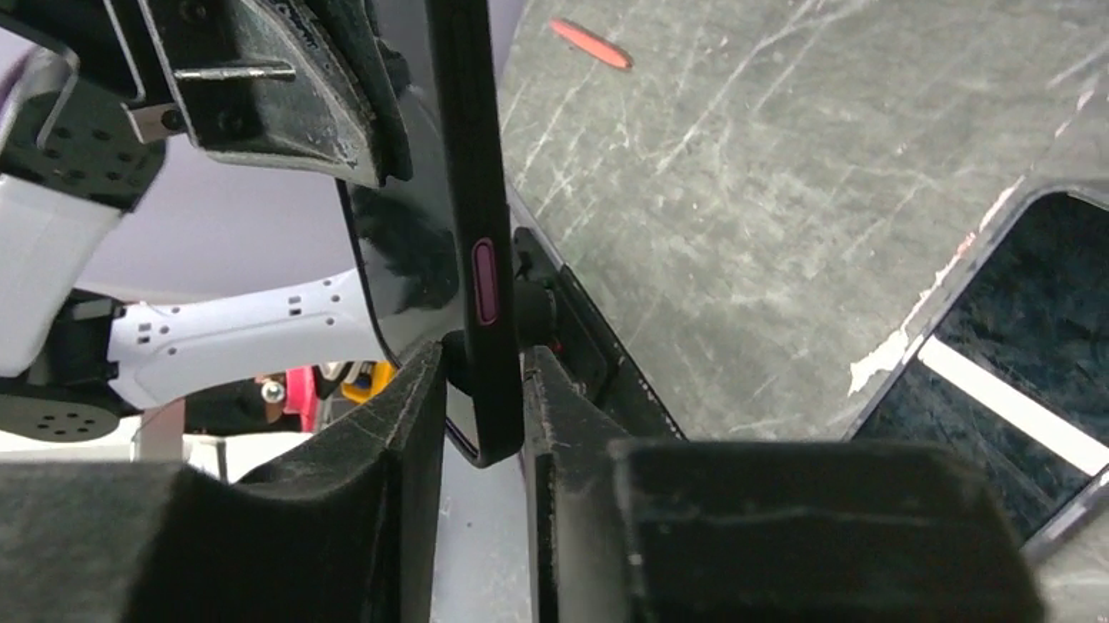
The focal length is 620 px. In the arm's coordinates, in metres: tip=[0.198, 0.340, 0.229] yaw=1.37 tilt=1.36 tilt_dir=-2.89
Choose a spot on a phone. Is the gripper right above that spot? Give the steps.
Phone: at (993, 393)
Going straight down, the gripper lands at: (986, 372)
Offset right in the picture ≈ 0.001 m
Offset up in the picture ≈ -0.008 m
Picture right, in the arm's axes = (cos(yaw), sin(yaw)) = (cos(1.37), sin(1.37)) = (0.199, 0.980)
Picture up, in the arm's axes = (-sin(yaw), cos(yaw)) = (-0.980, 0.199)
Move = offset right × picture right + offset up × picture up = 0.001 × (0.199, 0.980) + (-0.008) × (-0.980, 0.199) = (0.008, -0.001) m
New position = tip + move = (0.198, 0.340) + (0.008, -0.001) = (0.206, 0.339) m
Length of the move = √(0.008² + (-0.001)²) = 0.008 m
Lined up (within 0.02 m)? 0.008 < 0.02, so yes
